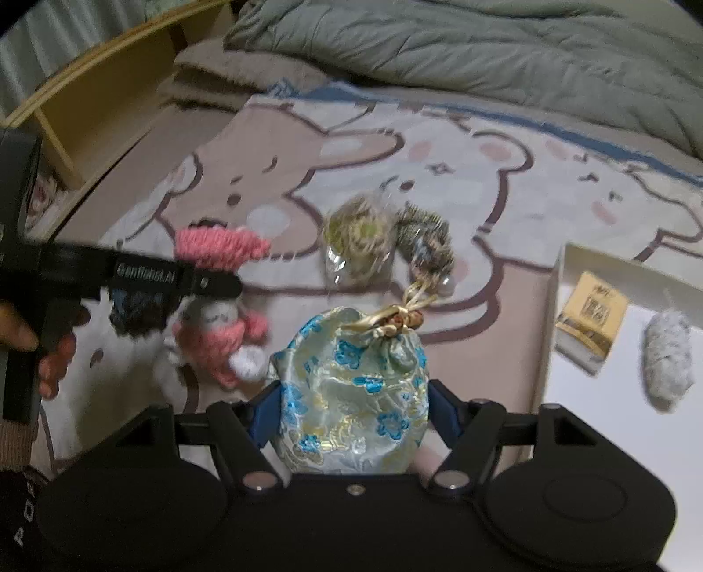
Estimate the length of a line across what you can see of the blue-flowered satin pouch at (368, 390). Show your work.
Real size: about 5.4 cm
Endpoints: (282, 390), (426, 390)
Size in pixels = 426 - 282 = 144 px
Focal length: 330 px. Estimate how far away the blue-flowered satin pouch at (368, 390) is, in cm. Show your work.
Distance = focal length * real size / size in pixels = 330 * 5.4 / 144 = 12.4 cm
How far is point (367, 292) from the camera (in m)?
0.294
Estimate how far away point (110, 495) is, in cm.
4.0
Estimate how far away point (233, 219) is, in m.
0.394
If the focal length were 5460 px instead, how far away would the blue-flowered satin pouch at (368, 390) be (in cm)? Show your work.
Distance = focal length * real size / size in pixels = 5460 * 5.4 / 144 = 204.8 cm
